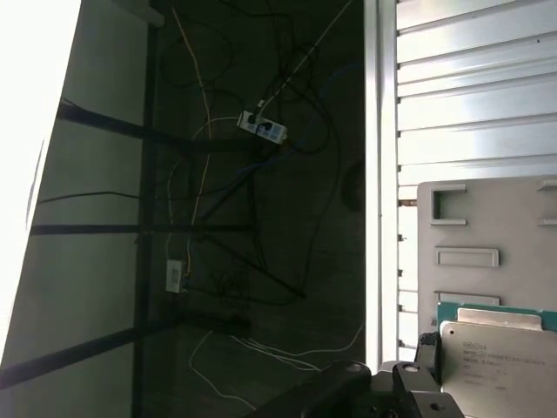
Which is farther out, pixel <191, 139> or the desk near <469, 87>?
pixel <191, 139>

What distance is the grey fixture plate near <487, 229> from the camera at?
31 cm

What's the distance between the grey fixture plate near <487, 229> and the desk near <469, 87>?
14 cm

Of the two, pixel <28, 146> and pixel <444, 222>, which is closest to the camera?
pixel <28, 146>

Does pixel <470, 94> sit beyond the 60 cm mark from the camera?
no

